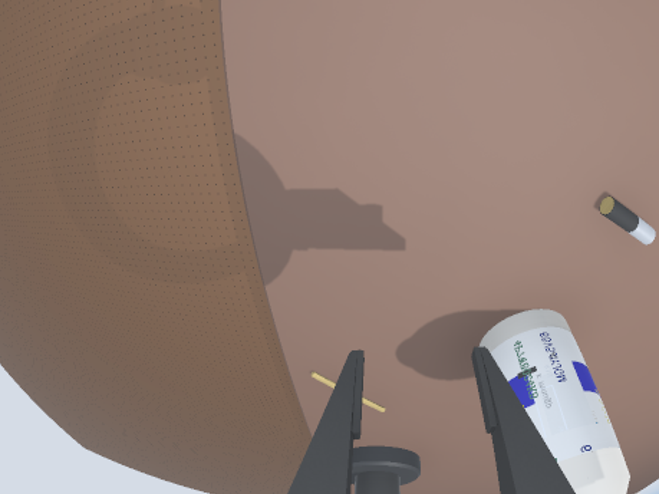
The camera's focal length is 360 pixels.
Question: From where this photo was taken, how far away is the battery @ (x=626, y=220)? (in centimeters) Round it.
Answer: 13

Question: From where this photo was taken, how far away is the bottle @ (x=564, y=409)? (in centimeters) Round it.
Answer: 13

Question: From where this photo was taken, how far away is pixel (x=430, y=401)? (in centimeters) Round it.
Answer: 25

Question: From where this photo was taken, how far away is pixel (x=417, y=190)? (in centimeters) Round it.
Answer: 15

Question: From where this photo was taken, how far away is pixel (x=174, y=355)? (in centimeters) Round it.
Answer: 166

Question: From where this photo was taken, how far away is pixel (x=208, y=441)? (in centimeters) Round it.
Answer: 235

